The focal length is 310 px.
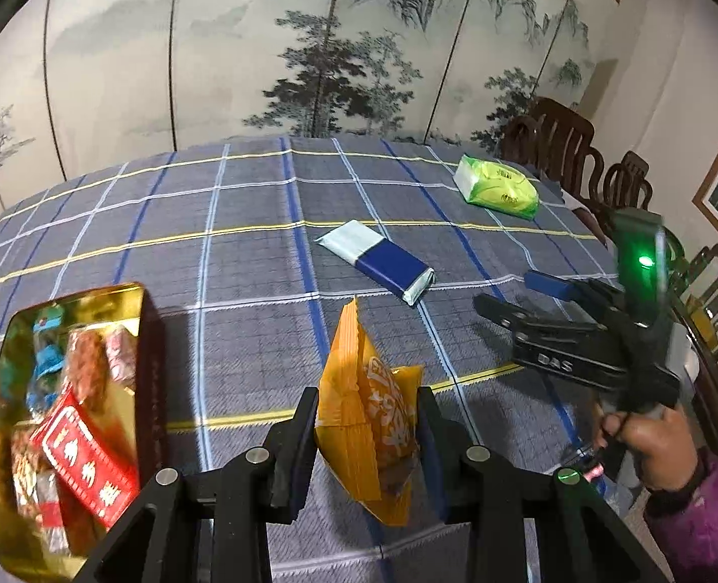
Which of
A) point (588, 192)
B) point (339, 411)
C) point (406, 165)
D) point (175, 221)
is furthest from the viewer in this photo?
point (588, 192)

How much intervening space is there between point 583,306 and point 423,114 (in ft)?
3.748

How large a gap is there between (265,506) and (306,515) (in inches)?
5.50

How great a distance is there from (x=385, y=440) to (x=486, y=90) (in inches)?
56.82

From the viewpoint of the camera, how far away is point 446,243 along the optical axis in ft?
1.245

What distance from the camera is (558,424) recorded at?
0.754ft

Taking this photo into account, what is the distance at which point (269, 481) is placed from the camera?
0.215 ft

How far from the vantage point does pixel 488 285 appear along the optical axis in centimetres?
34.1

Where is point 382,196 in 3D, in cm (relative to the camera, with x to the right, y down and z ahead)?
(3.3, -13.7, 43.1)

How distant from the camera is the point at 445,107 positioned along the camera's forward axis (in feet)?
3.593

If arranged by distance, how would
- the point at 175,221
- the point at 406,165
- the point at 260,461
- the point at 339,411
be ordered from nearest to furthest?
the point at 260,461, the point at 339,411, the point at 175,221, the point at 406,165

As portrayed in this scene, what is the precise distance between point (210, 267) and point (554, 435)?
372 mm

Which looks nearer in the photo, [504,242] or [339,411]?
[339,411]

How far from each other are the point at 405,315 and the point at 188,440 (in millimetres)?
215

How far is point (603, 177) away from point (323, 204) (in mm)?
2242

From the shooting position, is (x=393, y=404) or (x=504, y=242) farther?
(x=504, y=242)

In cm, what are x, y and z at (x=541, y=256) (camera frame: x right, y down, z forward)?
(27.8, -5.8, 41.4)

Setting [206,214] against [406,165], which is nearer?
[206,214]

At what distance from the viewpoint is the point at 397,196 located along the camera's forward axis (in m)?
0.439

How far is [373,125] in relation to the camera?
106.2cm

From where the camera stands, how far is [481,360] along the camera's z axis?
26.7 cm

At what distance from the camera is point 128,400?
184 mm

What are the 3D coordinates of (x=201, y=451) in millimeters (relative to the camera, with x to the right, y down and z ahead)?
(-112, 109, 176)
